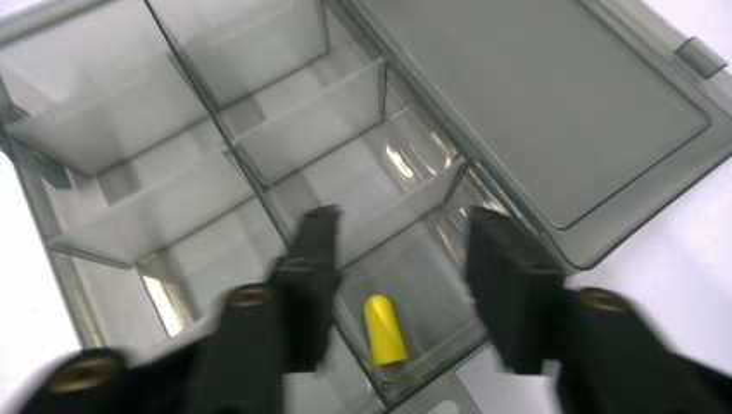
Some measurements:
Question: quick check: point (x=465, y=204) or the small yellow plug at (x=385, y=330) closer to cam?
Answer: Closer: the small yellow plug at (x=385, y=330)

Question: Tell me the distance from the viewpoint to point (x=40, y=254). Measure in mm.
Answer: 159 millimetres.

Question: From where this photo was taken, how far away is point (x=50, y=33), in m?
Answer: Maybe 0.153 metres.

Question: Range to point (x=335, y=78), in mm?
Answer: The camera is 184 millimetres from point (x=335, y=78).

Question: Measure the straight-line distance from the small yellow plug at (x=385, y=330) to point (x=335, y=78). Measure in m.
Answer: ~0.120 metres

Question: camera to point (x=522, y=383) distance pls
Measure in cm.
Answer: About 14.0 centimetres from the camera.

